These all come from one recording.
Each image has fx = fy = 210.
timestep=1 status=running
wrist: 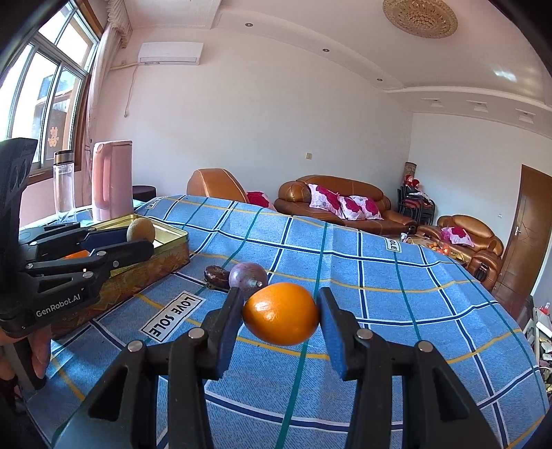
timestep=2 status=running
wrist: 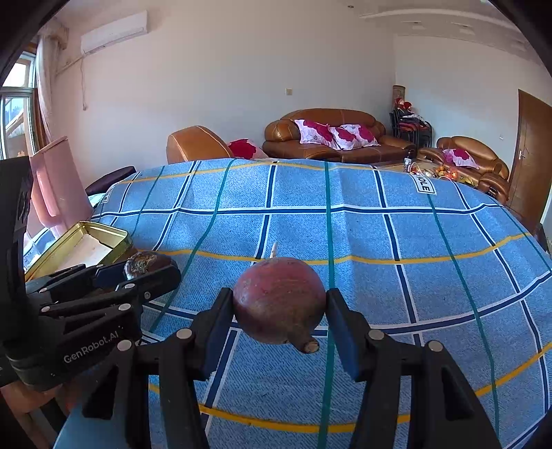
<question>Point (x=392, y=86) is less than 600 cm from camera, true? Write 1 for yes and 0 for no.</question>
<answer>1</answer>
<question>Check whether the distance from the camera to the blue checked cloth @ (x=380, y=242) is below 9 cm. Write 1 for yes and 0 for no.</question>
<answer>0</answer>
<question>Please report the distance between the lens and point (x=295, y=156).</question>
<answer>About 200 cm from the camera.</answer>
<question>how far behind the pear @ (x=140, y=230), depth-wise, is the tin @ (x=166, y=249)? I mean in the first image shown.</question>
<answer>The tin @ (x=166, y=249) is farther by 14 cm.</answer>
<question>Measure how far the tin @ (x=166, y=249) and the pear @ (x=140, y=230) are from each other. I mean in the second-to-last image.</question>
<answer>Approximately 15 cm.</answer>
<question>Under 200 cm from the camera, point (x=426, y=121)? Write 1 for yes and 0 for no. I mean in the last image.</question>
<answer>0</answer>
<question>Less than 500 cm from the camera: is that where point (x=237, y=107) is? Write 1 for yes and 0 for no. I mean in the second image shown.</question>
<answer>1</answer>
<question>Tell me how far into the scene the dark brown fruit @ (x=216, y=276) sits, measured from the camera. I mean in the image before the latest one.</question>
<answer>Around 27 cm.</answer>
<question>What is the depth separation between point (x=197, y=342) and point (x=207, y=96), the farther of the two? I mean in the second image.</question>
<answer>Just about 184 cm.</answer>
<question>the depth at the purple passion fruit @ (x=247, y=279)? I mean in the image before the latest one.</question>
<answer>Its depth is about 26 cm.</answer>
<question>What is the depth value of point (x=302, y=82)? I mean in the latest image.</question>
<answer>Point (x=302, y=82) sits about 228 cm away.</answer>
